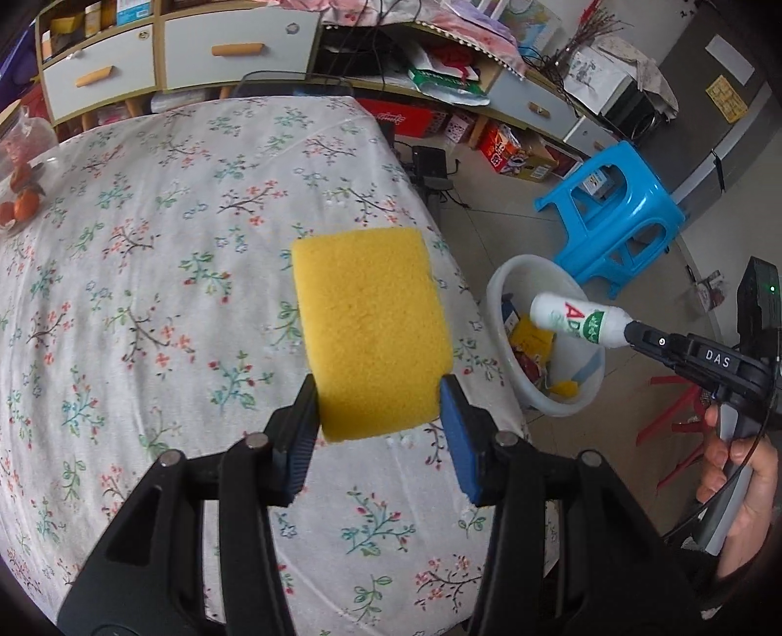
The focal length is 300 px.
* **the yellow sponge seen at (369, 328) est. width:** 5.7 centimetres
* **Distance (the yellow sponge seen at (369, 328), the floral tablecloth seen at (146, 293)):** 17.8 centimetres
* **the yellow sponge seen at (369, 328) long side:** 8.5 centimetres
